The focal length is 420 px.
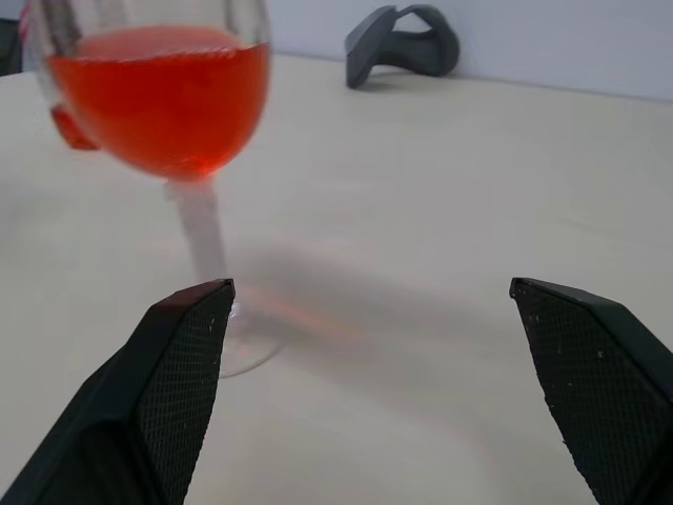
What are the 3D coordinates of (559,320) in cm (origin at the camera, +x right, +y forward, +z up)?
(4.7, 8.3, -1.4)

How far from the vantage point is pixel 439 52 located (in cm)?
57.0

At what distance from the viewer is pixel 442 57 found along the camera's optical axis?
1.874 ft

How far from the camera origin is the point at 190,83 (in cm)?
12.8

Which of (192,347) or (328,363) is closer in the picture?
(192,347)

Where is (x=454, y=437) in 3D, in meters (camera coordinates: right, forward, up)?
(0.049, 0.162, -0.073)

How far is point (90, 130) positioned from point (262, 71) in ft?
0.207

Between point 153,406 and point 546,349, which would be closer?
point 153,406

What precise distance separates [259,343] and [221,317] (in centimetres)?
12.1

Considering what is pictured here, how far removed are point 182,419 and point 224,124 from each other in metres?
0.105

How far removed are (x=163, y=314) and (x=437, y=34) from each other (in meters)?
0.597

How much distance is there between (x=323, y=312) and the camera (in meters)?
0.228

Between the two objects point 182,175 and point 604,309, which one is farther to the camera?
point 182,175

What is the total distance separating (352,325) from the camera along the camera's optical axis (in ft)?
0.725

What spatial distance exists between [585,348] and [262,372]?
0.491 ft

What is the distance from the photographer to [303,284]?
0.245 metres

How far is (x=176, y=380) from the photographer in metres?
0.068

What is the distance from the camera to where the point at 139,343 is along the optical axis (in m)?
0.066

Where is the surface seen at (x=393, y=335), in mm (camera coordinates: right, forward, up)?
(33, 215, -43)

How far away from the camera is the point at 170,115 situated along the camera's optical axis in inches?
5.20

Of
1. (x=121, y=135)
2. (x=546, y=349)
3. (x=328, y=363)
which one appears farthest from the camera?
(x=328, y=363)

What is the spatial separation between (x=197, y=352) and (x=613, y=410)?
7.3 cm

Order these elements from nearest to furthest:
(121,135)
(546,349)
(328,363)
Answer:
(546,349) → (121,135) → (328,363)
